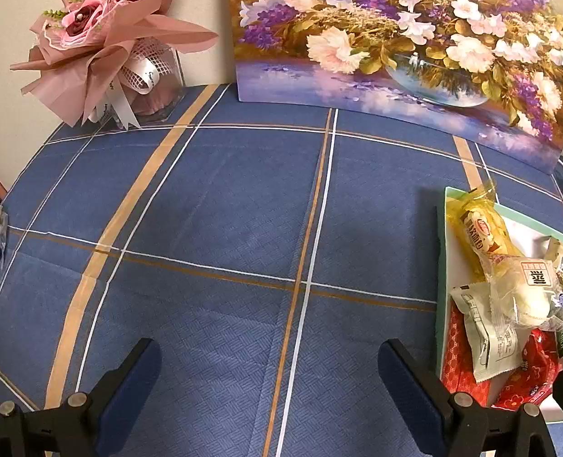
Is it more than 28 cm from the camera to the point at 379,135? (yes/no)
yes
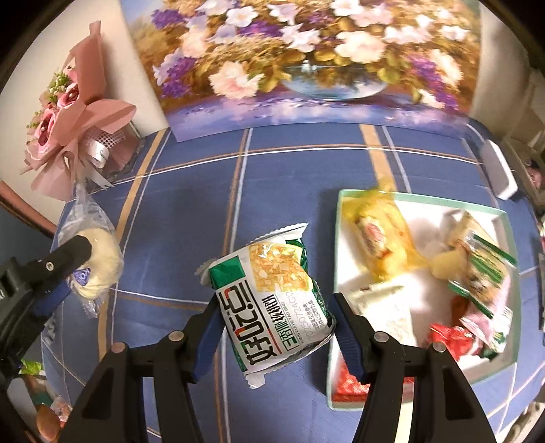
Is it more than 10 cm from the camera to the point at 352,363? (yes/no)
no
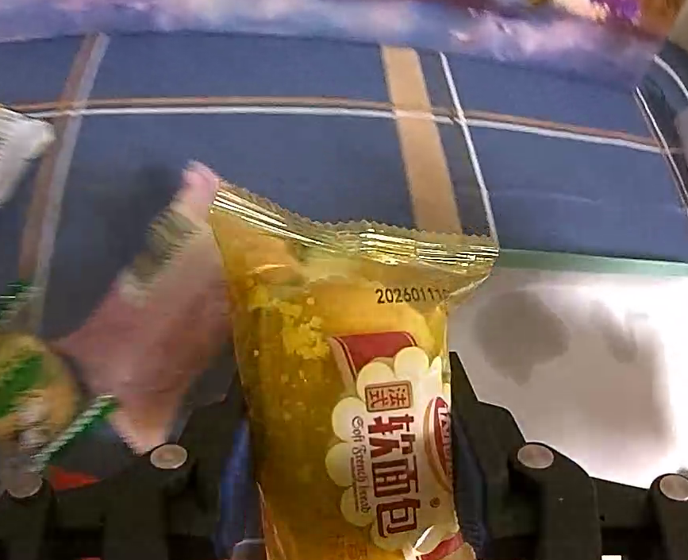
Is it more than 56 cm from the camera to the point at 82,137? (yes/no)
no
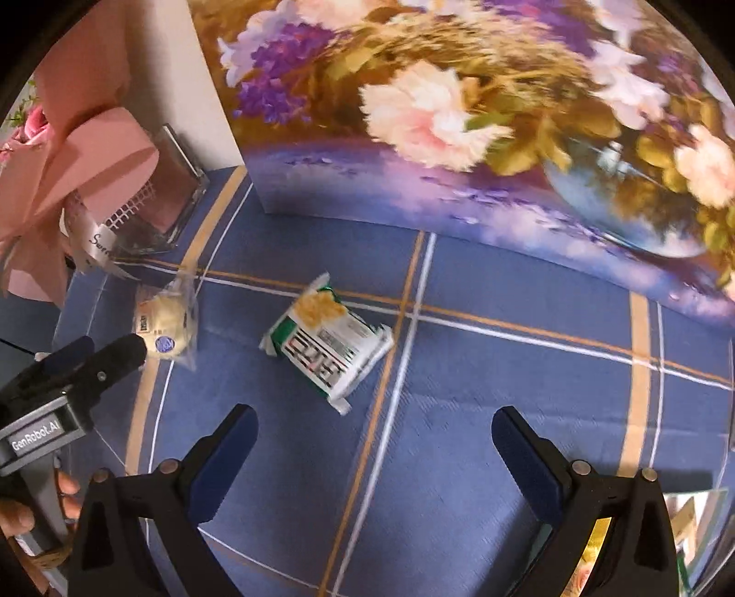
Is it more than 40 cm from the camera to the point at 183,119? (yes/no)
no
